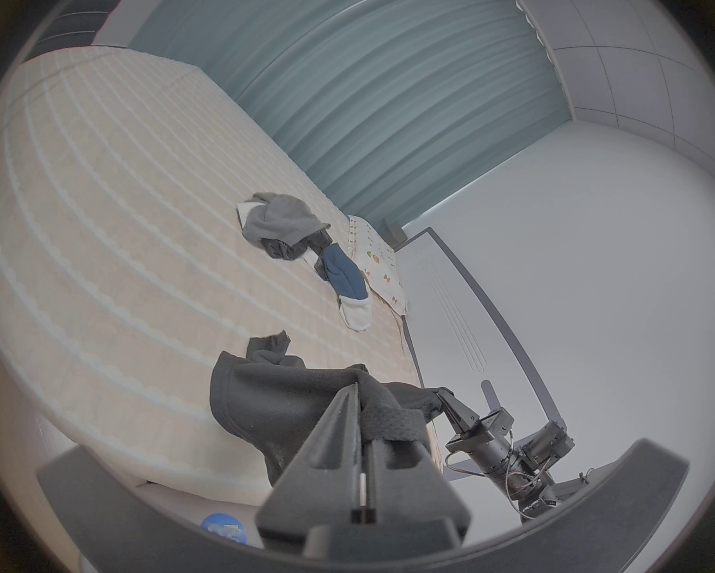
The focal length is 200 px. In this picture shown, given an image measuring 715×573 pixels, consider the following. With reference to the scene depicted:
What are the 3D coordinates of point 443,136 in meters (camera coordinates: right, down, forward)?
(0.682, -1.190, 1.304)

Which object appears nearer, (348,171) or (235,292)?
(235,292)

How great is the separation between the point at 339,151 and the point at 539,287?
60.47 inches

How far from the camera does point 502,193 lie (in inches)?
47.07

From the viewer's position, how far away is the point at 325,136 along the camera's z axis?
128.3 centimetres

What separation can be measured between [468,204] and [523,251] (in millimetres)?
707

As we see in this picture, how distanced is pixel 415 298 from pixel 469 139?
1.415 meters

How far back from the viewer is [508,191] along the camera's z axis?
116.8 centimetres

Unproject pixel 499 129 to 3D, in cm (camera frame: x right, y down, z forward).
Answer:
(121.0, -133.6, 122.3)

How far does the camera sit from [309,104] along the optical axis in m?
1.123

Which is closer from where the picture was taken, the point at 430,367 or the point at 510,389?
the point at 510,389

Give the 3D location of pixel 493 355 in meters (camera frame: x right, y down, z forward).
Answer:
(0.529, 0.270, 0.675)

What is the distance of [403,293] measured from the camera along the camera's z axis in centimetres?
110.7

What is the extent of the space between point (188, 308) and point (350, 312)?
0.443 metres

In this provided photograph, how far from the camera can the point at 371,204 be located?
167.1 centimetres

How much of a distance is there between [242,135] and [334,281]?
0.822 m

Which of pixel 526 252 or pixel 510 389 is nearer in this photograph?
pixel 510 389

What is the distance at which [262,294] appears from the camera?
0.413 metres

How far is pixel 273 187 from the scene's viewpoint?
0.721m

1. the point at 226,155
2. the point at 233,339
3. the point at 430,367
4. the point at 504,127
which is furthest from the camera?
the point at 504,127

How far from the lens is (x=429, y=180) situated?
1539 millimetres

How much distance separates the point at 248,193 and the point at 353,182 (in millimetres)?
1157

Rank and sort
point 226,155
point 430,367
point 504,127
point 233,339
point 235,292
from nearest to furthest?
point 233,339 < point 235,292 < point 226,155 < point 430,367 < point 504,127
